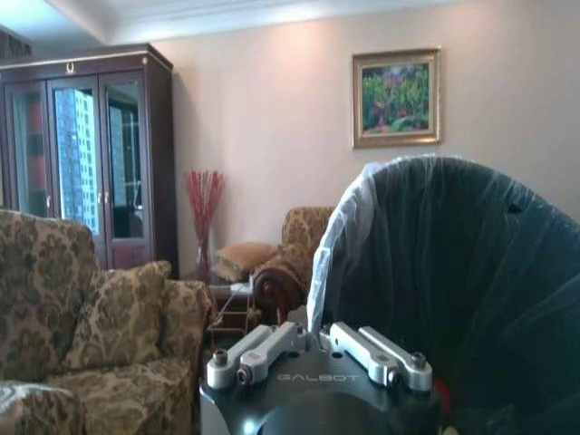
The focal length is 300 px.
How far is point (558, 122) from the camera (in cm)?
249.4
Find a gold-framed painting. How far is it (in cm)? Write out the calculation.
Location: (395, 83)
Edges: (353, 99), (440, 97)
Size in the image = √((440 − 353)² + (99 − 97)²) = 87 px
Actual size ≈ 76.7 cm
Distance from the camera = focal length × actual size ÷ size in the image = 300 × 76.7 ÷ 87 = 264.5 cm
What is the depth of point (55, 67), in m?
2.628
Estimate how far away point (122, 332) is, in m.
1.327
